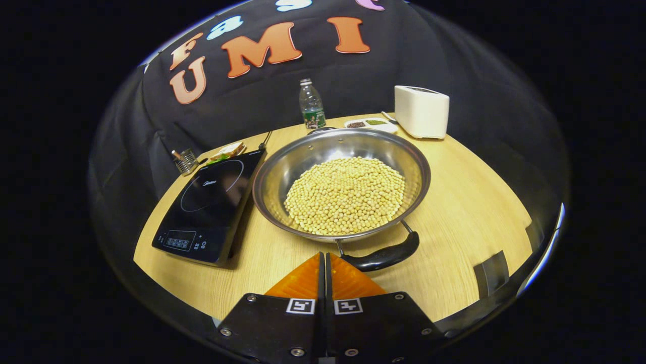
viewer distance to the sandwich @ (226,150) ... 0.468 meters.
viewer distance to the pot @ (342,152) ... 0.314 meters.
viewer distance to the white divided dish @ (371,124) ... 0.492 meters.
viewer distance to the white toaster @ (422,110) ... 0.315 meters.
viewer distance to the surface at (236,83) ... 0.513 meters.
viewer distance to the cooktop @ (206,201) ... 0.243 meters.
